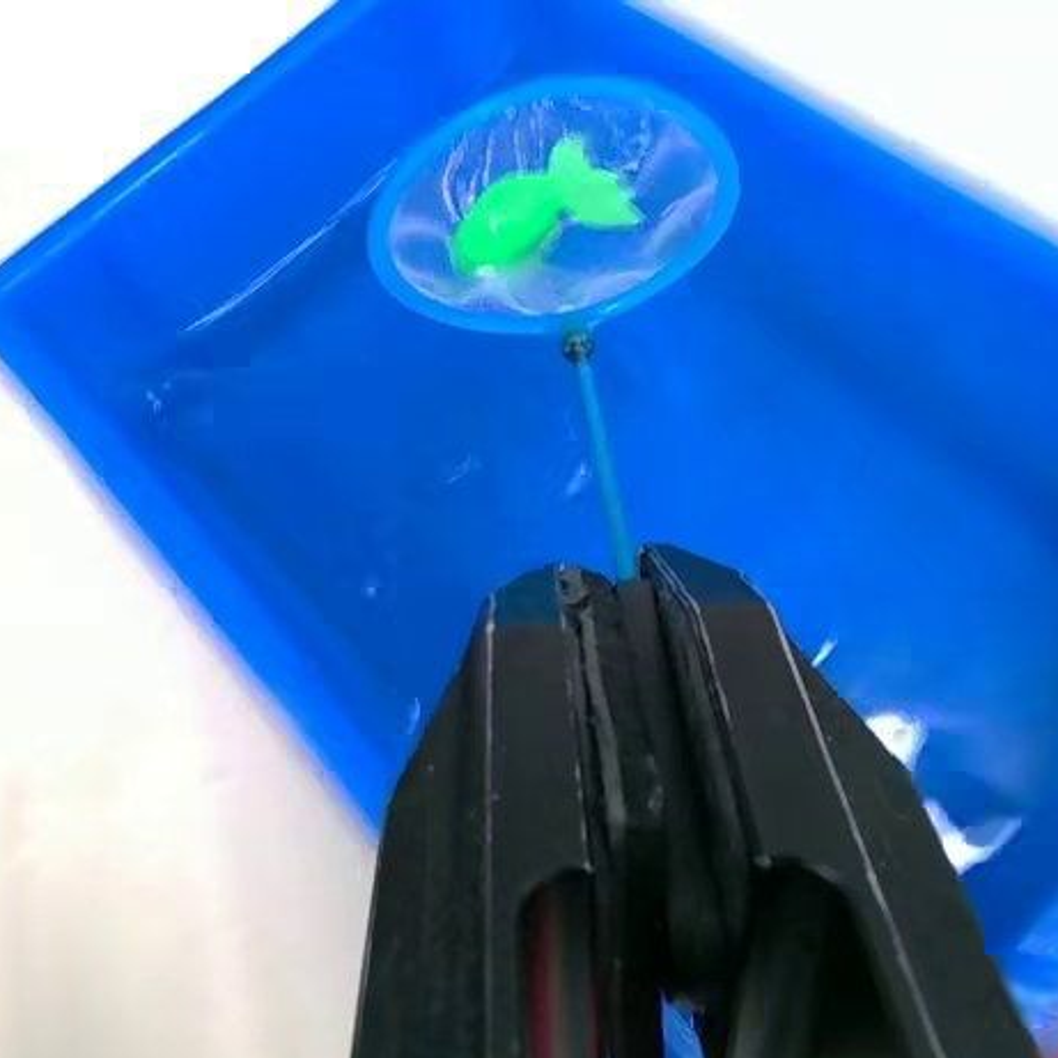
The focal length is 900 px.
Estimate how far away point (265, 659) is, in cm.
20.0
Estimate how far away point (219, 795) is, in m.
0.267
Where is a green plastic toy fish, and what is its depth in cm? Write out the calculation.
Location: (510, 228)
Edges: (457, 227), (615, 176)
Span in the image = √((615 − 457)² + (227 − 176)²) = 166 px
Physical span ≈ 3.6 cm
Distance from the camera = focal length × physical span / span in the image = 900 × 3.6 / 166 = 19.5 cm
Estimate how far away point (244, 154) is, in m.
0.281
